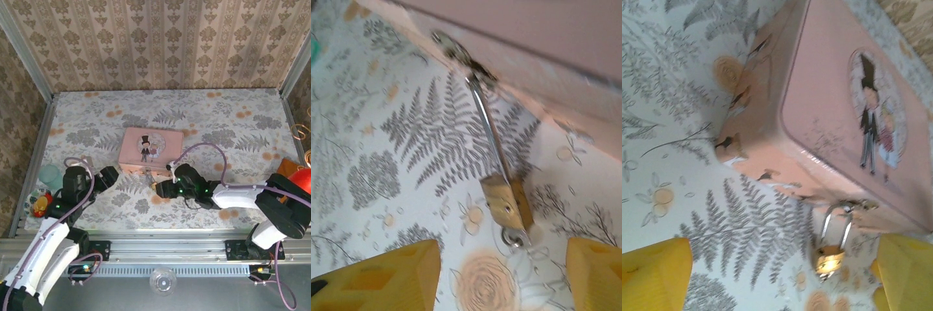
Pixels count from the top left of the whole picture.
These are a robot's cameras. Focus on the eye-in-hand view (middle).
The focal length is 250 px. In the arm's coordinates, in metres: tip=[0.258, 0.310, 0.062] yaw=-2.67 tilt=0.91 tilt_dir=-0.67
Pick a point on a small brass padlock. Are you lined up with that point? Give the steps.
Small brass padlock: at (506, 201)
Going straight down, the gripper lands at: (546, 251)
Error right in the image ≈ -0.011 m
Error up in the image ≈ 0.023 m
Image right, in the arm's axes = (cos(yaw), sin(yaw)) = (cos(-2.67), sin(-2.67)) = (-0.891, -0.454)
Image up, in the arm's axes = (-sin(yaw), cos(yaw)) = (0.454, -0.891)
Move = error right × image right + error up × image up = -0.011 × (-0.891, -0.454) + 0.023 × (0.454, -0.891) = (0.020, -0.015) m
Target = tip + move = (0.258, 0.310) + (0.020, -0.015) = (0.278, 0.295) m
Distance to move = √(0.020² + (-0.015)²) = 0.025 m
Lined up (within 0.02 m)? 0.025 ≥ 0.02, so no
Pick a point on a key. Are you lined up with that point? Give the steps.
Key: at (514, 238)
Going straight down, the gripper lands at: (546, 251)
Error right in the image ≈ -0.017 m
Error up in the image ≈ 0.008 m
Image right, in the arm's axes = (cos(yaw), sin(yaw)) = (cos(-2.67), sin(-2.67)) = (-0.891, -0.454)
Image up, in the arm's axes = (-sin(yaw), cos(yaw)) = (0.454, -0.891)
Move = error right × image right + error up × image up = -0.017 × (-0.891, -0.454) + 0.008 × (0.454, -0.891) = (0.019, 0.001) m
Target = tip + move = (0.258, 0.310) + (0.019, 0.001) = (0.277, 0.311) m
Distance to move = √(0.019² + 0.001²) = 0.019 m
Lined up (within 0.02 m)? 0.019 < 0.02, so yes
